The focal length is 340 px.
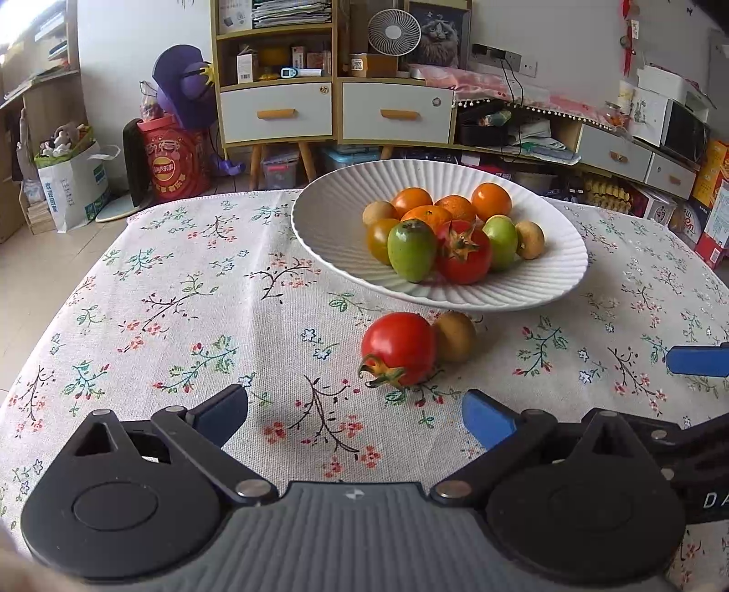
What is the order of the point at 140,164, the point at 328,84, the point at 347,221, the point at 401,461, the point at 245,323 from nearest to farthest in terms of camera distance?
the point at 401,461 < the point at 245,323 < the point at 347,221 < the point at 328,84 < the point at 140,164

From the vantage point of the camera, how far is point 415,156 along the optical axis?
3.560 ft

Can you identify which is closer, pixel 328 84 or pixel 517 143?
pixel 328 84

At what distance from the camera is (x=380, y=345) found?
0.15 meters

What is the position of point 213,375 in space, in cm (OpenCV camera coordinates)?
(-7.6, 3.5, 17.0)

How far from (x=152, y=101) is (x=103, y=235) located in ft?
1.74

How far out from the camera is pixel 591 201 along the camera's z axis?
1159 mm

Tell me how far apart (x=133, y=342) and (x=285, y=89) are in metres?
0.99

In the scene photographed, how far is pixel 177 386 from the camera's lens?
163 mm

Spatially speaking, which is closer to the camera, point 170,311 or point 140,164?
point 170,311

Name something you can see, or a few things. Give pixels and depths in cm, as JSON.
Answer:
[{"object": "red bucket", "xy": [176, 164], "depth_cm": 102.9}, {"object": "brown fruit", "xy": [456, 336], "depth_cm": 16.7}, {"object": "floral tablecloth", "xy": [182, 296], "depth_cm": 21.7}, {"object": "red tomato", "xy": [399, 349], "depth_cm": 15.2}, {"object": "white plate", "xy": [319, 219], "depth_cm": 22.7}]

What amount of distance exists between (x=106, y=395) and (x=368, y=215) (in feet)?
0.68

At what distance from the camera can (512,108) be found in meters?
0.95

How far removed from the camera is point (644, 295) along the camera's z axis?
0.23 meters

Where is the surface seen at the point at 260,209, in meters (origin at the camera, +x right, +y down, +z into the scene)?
(-0.090, -0.099, 0.308)

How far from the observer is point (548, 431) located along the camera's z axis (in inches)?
3.09

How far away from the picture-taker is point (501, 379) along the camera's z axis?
170mm

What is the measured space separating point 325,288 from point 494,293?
0.10m
